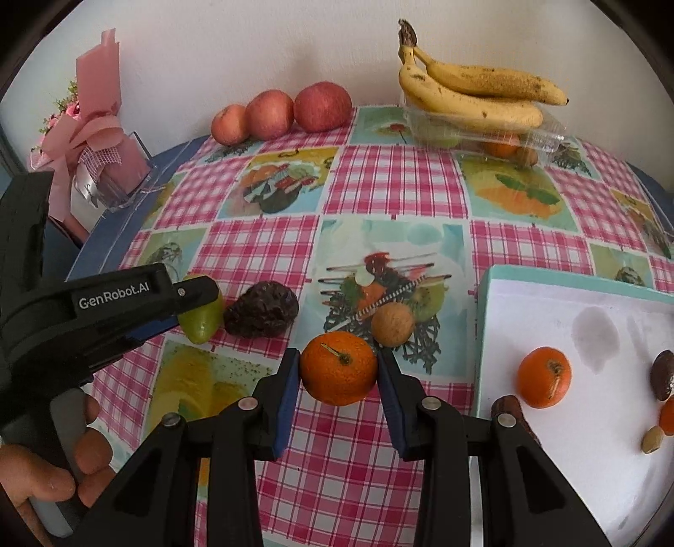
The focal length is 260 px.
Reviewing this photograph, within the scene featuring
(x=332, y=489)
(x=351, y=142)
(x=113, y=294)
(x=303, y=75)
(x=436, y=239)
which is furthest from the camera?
(x=303, y=75)

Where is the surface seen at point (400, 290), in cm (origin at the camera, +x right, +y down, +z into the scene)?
(4.4, 0.1, 17.4)

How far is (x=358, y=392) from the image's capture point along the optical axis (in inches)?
4.16

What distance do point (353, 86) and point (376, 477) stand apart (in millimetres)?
459

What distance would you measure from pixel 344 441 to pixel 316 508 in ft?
0.17

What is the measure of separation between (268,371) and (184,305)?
7.1cm

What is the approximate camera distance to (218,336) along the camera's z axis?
0.19 m

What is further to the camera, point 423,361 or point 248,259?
point 248,259

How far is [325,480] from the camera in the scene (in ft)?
0.41

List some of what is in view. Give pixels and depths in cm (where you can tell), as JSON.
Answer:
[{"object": "checked tablecloth", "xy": [337, 455], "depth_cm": 13.1}, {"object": "clear plastic box", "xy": [544, 135]}, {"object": "white tray", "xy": [590, 303]}, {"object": "orange mandarin", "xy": [339, 367], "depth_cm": 10.5}, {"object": "pink wrapped bouquet", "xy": [99, 139]}, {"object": "dark wrinkled fruit", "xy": [261, 310], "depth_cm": 15.5}]

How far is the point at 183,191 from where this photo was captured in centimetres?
30.4

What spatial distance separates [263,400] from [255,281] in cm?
13.4

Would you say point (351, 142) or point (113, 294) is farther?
point (351, 142)

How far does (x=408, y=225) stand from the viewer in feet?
0.64

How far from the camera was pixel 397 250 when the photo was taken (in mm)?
188

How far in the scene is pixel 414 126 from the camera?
212 mm

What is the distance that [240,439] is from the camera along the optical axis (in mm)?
61

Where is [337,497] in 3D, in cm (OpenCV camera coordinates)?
(0.1, 12.4, 11.8)
